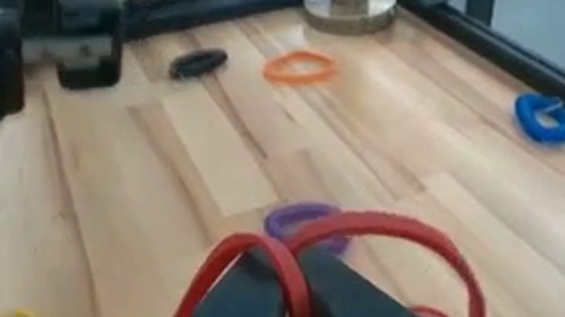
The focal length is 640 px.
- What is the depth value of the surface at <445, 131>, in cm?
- Depth: 50.7 centimeters.
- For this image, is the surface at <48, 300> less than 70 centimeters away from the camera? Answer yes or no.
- Yes.
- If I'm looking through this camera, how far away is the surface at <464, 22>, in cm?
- Close to 63.1 centimeters.
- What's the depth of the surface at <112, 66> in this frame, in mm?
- It's 351 millimeters away.
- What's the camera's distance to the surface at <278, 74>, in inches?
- It's about 23.2 inches away.
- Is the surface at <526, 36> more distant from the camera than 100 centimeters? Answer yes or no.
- Yes.
